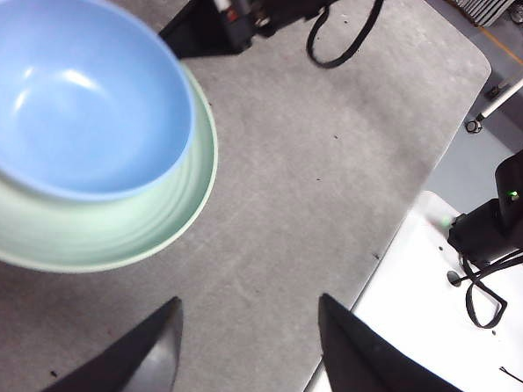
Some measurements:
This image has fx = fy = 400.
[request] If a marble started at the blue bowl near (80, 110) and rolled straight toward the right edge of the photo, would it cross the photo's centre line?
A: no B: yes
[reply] B: yes
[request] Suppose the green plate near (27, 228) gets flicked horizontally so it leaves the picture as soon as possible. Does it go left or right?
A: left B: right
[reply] A: left
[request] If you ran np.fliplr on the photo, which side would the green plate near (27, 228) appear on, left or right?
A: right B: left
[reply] A: right
